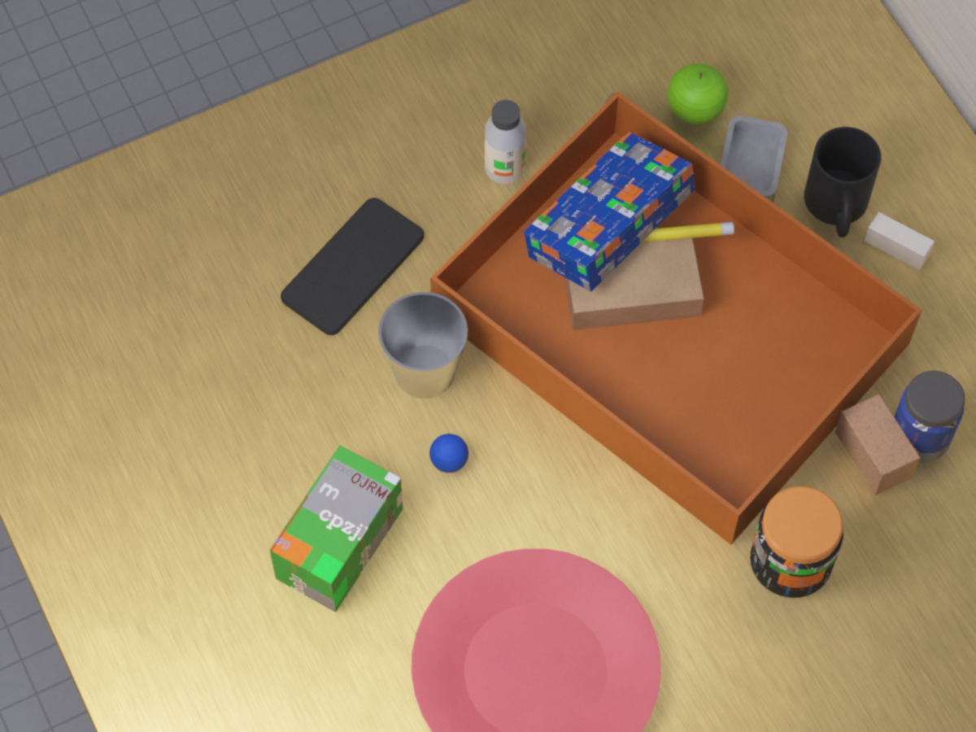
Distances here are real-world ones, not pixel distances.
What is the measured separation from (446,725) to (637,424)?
37.6 centimetres

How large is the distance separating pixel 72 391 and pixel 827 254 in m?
0.79

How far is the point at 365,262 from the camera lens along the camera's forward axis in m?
2.45

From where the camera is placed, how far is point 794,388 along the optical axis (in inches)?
94.30

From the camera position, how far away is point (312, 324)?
95.51 inches

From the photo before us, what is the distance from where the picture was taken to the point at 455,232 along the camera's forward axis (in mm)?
2480

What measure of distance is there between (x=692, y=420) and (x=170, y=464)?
0.53 meters

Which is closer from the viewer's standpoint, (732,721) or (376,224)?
(732,721)

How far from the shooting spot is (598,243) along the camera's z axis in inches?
92.85

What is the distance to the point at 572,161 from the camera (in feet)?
8.14

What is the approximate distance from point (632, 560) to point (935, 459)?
32.8 centimetres

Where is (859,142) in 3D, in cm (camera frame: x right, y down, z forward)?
(39.2, -23.6, 245.4)

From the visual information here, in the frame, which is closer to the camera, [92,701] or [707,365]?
[92,701]

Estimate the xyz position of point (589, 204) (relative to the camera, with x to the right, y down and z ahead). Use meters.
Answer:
(0.104, -0.166, 2.394)

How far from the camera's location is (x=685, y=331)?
2424mm

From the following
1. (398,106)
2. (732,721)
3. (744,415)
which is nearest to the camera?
(732,721)

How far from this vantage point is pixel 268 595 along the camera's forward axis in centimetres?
229.5
